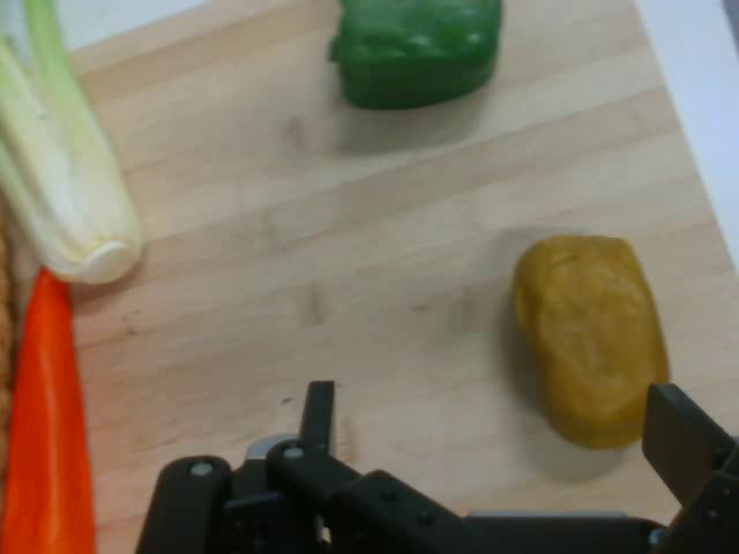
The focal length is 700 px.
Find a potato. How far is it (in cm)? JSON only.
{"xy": [589, 336], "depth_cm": 29.7}
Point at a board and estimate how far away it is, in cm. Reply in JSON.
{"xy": [323, 267], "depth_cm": 37.3}
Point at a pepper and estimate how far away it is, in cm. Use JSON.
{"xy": [419, 49], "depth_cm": 32.9}
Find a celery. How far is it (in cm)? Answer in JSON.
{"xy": [64, 185], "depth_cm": 37.8}
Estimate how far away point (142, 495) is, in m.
0.370
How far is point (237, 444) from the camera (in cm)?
36.4
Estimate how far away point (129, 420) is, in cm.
38.0
